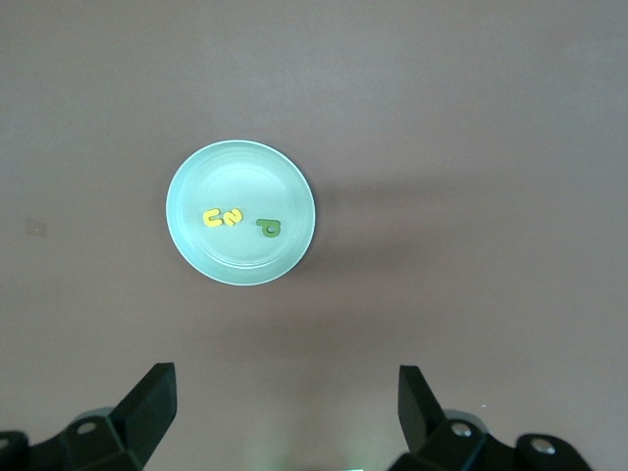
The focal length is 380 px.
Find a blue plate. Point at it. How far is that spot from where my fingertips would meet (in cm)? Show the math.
Where the fingertips would meet: at (291, 375), depth ≈ 16.4 cm
Blue plate: at (240, 215), depth ≈ 52.4 cm
Ahead = object depth - fingertip depth = 52.4 - 16.4 = 36.0 cm
Right of the fingertips ≈ -9.3 cm
Down from the fingertips ≈ -9.0 cm
Total distance = √(ahead² + right² + down²) = √(36.0² + (-9.3)² + (-9.0)²) = 38.3 cm
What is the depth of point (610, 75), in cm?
48.1
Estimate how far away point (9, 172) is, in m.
0.518
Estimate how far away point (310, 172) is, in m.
0.516
